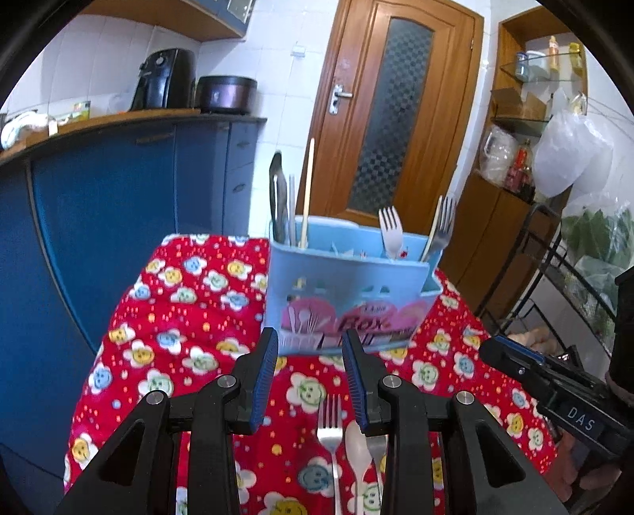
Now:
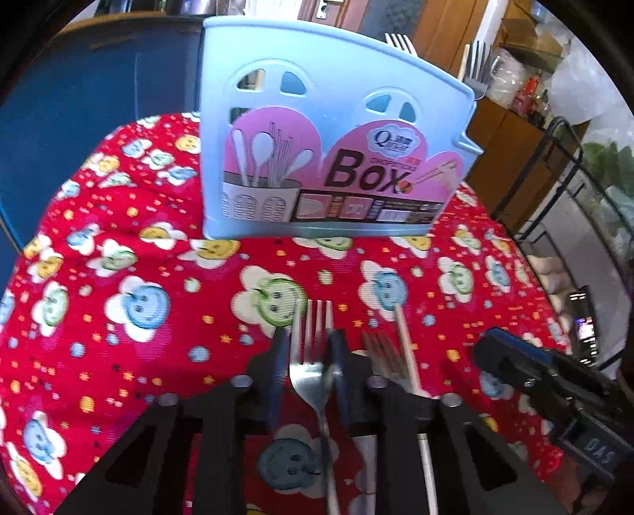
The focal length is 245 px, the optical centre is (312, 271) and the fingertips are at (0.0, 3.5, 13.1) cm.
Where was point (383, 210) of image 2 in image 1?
[373, 338]
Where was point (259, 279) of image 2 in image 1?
[300, 380]
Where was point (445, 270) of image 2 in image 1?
[416, 370]
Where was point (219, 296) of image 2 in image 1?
[278, 390]
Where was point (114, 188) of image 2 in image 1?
[186, 304]
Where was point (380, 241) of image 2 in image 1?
[372, 355]
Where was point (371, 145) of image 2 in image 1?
[363, 312]
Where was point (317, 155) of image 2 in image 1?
[333, 318]
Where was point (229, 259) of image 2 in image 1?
[282, 369]
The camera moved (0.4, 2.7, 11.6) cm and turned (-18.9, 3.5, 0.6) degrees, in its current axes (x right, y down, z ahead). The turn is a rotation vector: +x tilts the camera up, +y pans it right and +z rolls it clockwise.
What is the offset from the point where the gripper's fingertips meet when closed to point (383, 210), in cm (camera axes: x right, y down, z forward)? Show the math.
Match in image 1: (373, 338)
Lens distortion: too large to triangulate
Depth ≈ 15.9 cm
Right of the camera ≈ 4.9 cm
Down from the camera ≈ -4.2 cm
From the fingertips = (right, down, depth) − fingertips = (4.9, -4.2, 15.9) − (0.0, 3.5, 13.1) = (4.9, -7.7, 2.8) cm
Between the fingers? no
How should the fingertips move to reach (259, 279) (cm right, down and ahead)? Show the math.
Match in image 1: (300, 380)
Lens distortion: small
Corrected for the turn = (300, 380) rotated by (18.9, -3.5, -0.6) degrees = (287, 293)
Parallax in x = 287 − 259 = 28 px
Pixels from centre = 287 − 312 = -25 px
Depth = (focal length × move right − pixels from centre × move ahead) ÷ parallax = (245 × 0.4 − (-25) × 11.6) ÷ 28 = (98 − (-290)) ÷ 28 = 388 ÷ 28 = 13.9 cm
Right of the camera = (x − centre x) × depth ÷ focal length = (259 − 312) × 13.9 ÷ 245 = -3.0 cm
Down from the camera = (y − centre y) × depth ÷ focal length = (279 − 271) × 13.9 ÷ 245 = 0.5 cm
From the fingertips = (right, down, depth) − fingertips = (-3.0, 0.5, 13.9) − (0.0, 3.5, 13.1) = (-3.0, -3.0, 0.8) cm
Between the fingers? no
